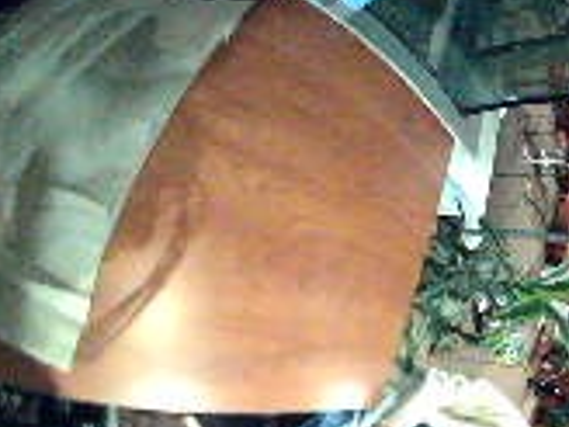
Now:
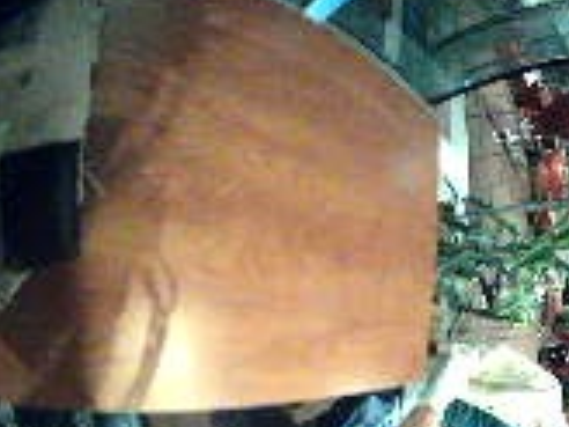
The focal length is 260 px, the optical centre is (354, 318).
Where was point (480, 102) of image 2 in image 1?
[519, 117]
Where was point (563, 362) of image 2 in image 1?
[551, 392]
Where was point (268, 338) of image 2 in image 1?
[213, 353]
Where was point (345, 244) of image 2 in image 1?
[310, 267]
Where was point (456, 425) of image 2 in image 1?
out of view
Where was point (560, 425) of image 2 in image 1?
out of view
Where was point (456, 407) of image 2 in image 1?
out of view
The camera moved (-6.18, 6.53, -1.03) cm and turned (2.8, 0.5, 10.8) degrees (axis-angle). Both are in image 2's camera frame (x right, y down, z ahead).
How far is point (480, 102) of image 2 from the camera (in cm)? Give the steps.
Match in image 1: (519, 117)
Lens distortion: too large to triangulate
Depth by eye ≈ 233.0 cm
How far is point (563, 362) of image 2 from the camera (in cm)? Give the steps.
Match in image 1: (551, 392)
Lens distortion: too large to triangulate
Depth by eye ≈ 412.4 cm
